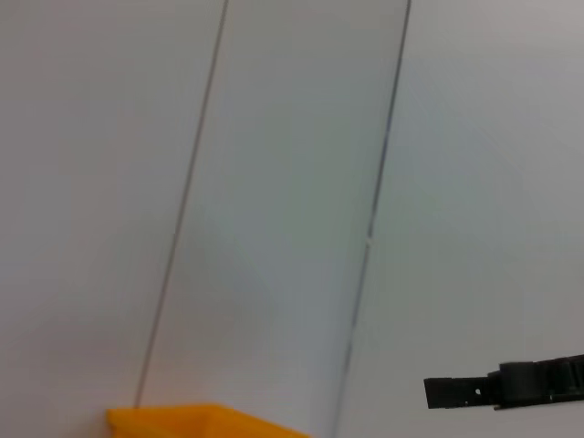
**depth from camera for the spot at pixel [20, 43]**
~41.0 cm

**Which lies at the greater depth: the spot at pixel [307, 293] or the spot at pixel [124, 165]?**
the spot at pixel [307, 293]

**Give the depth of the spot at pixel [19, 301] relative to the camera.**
~42.0 cm

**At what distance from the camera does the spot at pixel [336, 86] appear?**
~72.3 cm

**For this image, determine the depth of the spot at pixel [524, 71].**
~78.2 cm

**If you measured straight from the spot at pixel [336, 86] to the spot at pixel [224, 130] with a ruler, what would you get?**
~21.6 cm

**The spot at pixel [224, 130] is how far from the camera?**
~57.0 cm

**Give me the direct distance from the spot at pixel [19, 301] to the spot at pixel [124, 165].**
~13.8 cm

